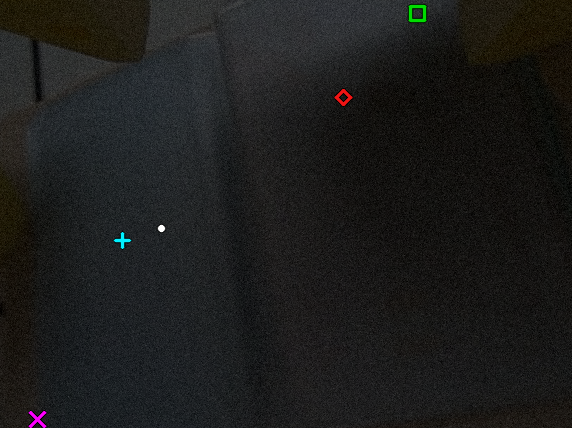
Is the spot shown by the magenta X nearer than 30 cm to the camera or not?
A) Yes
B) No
A
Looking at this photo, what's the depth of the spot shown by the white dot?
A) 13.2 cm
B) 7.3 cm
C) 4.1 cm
A
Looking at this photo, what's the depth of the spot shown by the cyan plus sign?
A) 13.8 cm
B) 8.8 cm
A
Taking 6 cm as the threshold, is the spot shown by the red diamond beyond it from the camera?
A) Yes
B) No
A
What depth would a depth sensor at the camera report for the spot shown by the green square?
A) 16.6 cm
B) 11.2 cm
B
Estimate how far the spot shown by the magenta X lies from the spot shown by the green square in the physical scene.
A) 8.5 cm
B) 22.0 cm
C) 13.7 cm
C
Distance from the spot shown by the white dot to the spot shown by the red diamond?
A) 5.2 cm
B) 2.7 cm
A
